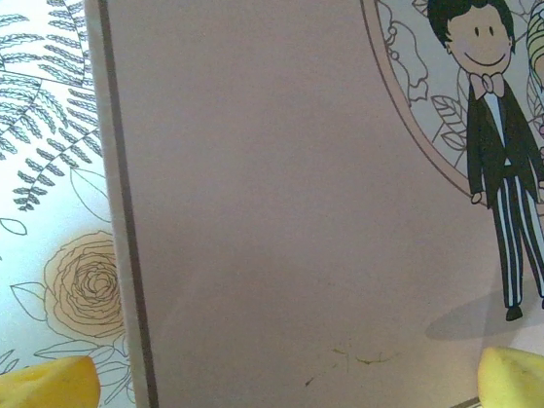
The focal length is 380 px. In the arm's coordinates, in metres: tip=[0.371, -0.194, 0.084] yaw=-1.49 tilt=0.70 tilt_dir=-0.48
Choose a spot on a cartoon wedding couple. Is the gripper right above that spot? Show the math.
Cartoon wedding couple: at (473, 28)
Where the gripper would land: (286, 372)
Error right in the picture: about 0.054 m
Error up in the picture: about 0.095 m
Picture right, in the arm's axes = (cos(yaw), sin(yaw)) = (cos(-1.49), sin(-1.49)) = (0.081, -0.997)
Picture up, in the arm's axes = (-sin(yaw), cos(yaw)) = (0.997, 0.081)
Move = error right * picture right + error up * picture up = 0.054 * (0.081, -0.997) + 0.095 * (0.997, 0.081) = (0.099, -0.046) m
Goal = tip + move = (0.371, -0.194) + (0.099, -0.046) = (0.470, -0.240) m
Length of the move = sqrt(0.099^2 + (-0.046)^2) = 0.109 m
Lined up (within 0.02 m)? 0.109 >= 0.02, so no
